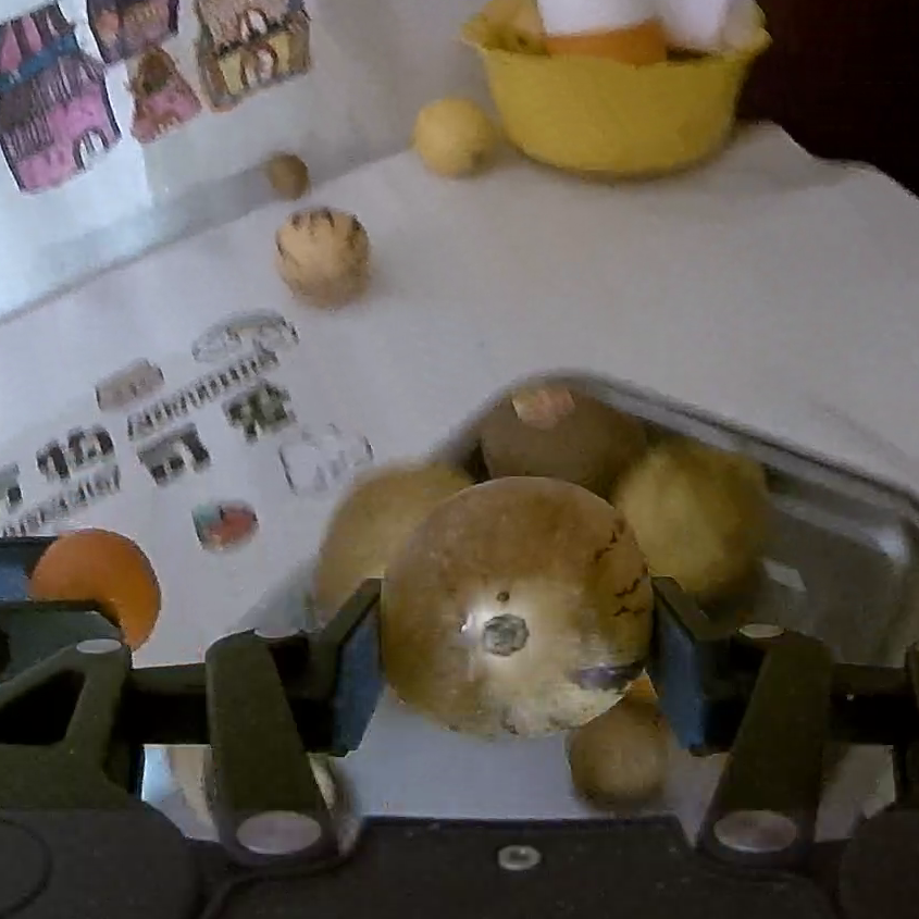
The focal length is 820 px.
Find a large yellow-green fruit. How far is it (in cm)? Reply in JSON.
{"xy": [519, 603], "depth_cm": 11.7}
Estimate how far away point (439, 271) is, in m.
0.465
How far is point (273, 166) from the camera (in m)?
0.530
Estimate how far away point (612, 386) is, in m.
0.359
